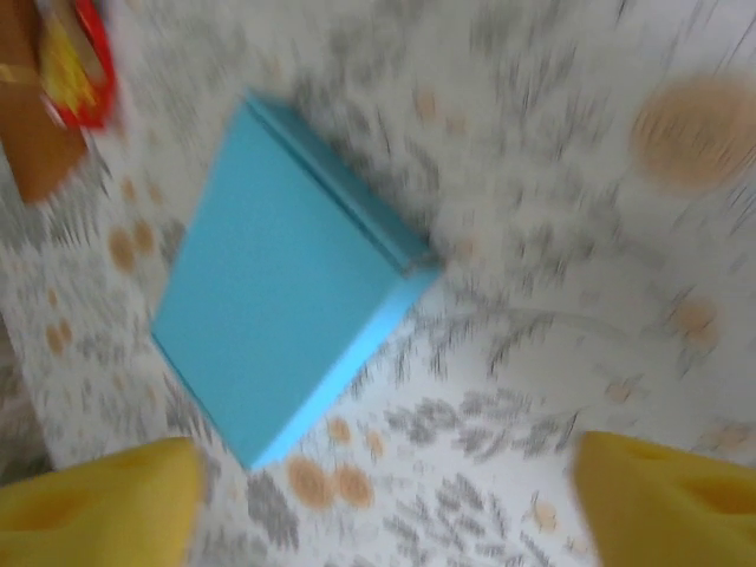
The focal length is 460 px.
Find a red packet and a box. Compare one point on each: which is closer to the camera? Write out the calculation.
Red packet: at (75, 50), depth ≈ 32.7 cm
Box: at (298, 271), depth ≈ 23.6 cm
Depths: 23.6 < 32.7
Closer: box
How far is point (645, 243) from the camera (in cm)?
17.3
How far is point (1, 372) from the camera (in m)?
0.65
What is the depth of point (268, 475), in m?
0.34
